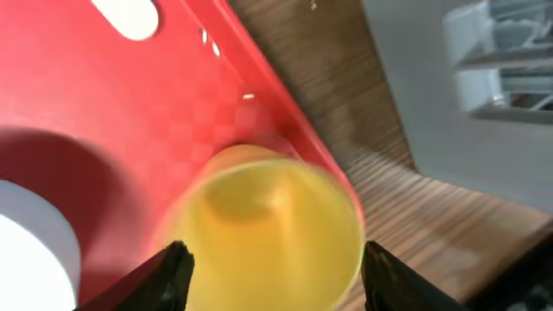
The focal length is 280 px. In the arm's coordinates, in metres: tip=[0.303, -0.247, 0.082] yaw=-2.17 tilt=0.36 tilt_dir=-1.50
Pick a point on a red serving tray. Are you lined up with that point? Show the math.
Red serving tray: at (123, 108)
Going straight down, the gripper lands at: (239, 187)
Error right in the picture ≈ -0.059 m
Error up in the picture ≈ 0.044 m
Picture right, in the arm's axes = (cos(yaw), sin(yaw)) = (cos(-2.17), sin(-2.17)) = (-0.564, -0.826)
Picture up, in the arm's axes = (-sin(yaw), cos(yaw)) = (0.826, -0.564)
Move = error right × picture right + error up × picture up = -0.059 × (-0.564, -0.826) + 0.044 × (0.826, -0.564) = (0.070, 0.024) m
Goal = tip + move = (0.303, -0.247) + (0.070, 0.024) = (0.373, -0.223) m
Distance to move = √(0.070² + 0.024²) = 0.074 m
Lined up (within 0.02 m)? 0.074 ≥ 0.02, so no
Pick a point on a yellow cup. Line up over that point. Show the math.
Yellow cup: at (265, 224)
Going straight down, the gripper lands at: (239, 187)
Error right in the picture ≈ 0.012 m
Error up in the picture ≈ -0.018 m
Picture right, in the arm's axes = (cos(yaw), sin(yaw)) = (cos(-2.17), sin(-2.17)) = (-0.564, -0.826)
Picture up, in the arm's axes = (-sin(yaw), cos(yaw)) = (0.826, -0.564)
Move = error right × picture right + error up × picture up = 0.012 × (-0.564, -0.826) + (-0.018) × (0.826, -0.564) = (-0.022, 0.000) m
Goal = tip + move = (0.303, -0.247) + (-0.022, 0.000) = (0.281, -0.247) m
Distance to move = √((-0.022)² + 0.000²) = 0.022 m
Lined up before moving (within 0.02 m)? 0.022 ≥ 0.02, so no
